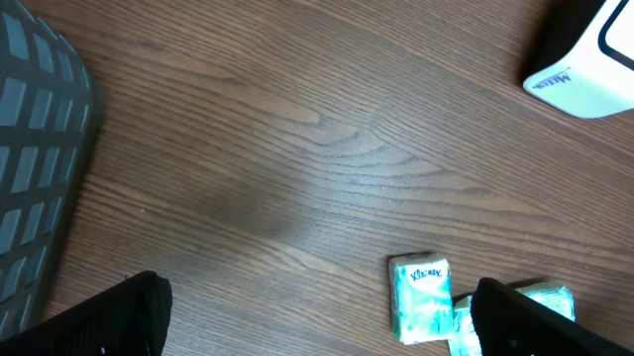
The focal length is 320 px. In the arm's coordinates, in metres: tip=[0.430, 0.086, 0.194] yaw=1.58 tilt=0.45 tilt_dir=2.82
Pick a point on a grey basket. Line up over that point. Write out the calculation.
Grey basket: at (52, 103)
Spot straight below the gripper: (283, 209)
Offset right in the picture ~ -0.138 m
Offset up in the picture ~ 0.074 m
Picture right, in the arm's axes = (cos(yaw), sin(yaw)) = (cos(1.58), sin(1.58)) = (-0.009, 1.000)
Picture up, in the arm's axes = (-sin(yaw), cos(yaw)) = (-1.000, -0.009)
Move = offset right * picture right + offset up * picture up = -0.138 * (-0.009, 1.000) + 0.074 * (-1.000, -0.009) = (-0.073, -0.139) m
New position = tip + move = (0.430, 0.086) + (-0.073, -0.139) = (0.357, -0.053) m
Distance to move = sqrt((-0.073)**2 + (-0.139)**2) = 0.157 m
Lined up before moving (within 0.02 m)? 0.157 >= 0.02, so no
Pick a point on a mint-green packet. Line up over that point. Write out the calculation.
Mint-green packet: at (419, 271)
Spot straight below the gripper: (283, 209)
Offset right in the picture ~ 0.119 m
Offset up in the picture ~ -0.054 m
Picture right, in the arm's axes = (cos(yaw), sin(yaw)) = (cos(1.58), sin(1.58)) = (-0.009, 1.000)
Picture up, in the arm's axes = (-sin(yaw), cos(yaw)) = (-1.000, -0.009)
Move = offset right * picture right + offset up * picture up = 0.119 * (-0.009, 1.000) + (-0.054) * (-1.000, -0.009) = (0.053, 0.119) m
New position = tip + move = (0.430, 0.086) + (0.053, 0.119) = (0.483, 0.205) m
Distance to move = sqrt(0.053**2 + 0.119**2) = 0.130 m
Lined up before moving (within 0.02 m)? 0.130 >= 0.02, so no
